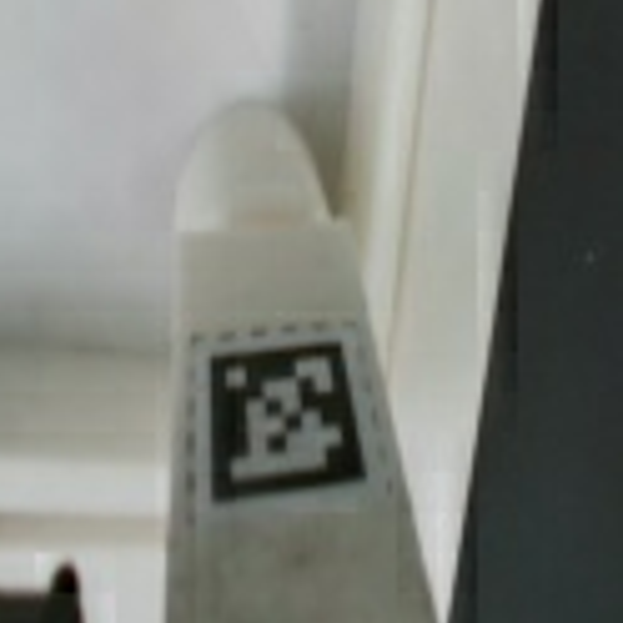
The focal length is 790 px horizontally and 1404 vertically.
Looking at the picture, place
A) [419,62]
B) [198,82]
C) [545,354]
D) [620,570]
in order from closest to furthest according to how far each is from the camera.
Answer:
[419,62] < [198,82] < [545,354] < [620,570]

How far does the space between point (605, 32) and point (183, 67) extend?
0.323 ft

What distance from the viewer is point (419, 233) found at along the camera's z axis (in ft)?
0.51

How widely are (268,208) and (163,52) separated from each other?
3.5cm

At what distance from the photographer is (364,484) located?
0.10 metres

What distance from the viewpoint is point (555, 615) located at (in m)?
0.23

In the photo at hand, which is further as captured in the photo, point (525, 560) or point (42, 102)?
point (525, 560)

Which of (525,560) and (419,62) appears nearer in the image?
(419,62)

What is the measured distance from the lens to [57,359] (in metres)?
0.18

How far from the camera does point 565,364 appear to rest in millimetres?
206

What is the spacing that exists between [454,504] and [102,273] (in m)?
0.08

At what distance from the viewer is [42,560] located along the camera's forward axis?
0.532 ft

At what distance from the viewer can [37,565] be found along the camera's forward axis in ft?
0.53

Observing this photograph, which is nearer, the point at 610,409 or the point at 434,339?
the point at 434,339

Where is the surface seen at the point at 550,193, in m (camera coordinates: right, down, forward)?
(0.059, -0.016, 0.192)

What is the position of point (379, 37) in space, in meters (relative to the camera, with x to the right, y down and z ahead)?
(0.013, -0.030, 0.154)

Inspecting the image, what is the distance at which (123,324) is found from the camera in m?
0.18

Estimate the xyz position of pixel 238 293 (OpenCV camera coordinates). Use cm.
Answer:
(-1.2, -0.2, 13.1)

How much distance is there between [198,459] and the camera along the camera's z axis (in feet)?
0.36

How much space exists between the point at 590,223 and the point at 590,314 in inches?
0.58

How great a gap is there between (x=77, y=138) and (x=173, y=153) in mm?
19

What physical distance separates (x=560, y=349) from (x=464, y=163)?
66mm

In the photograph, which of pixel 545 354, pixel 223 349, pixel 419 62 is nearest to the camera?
pixel 223 349
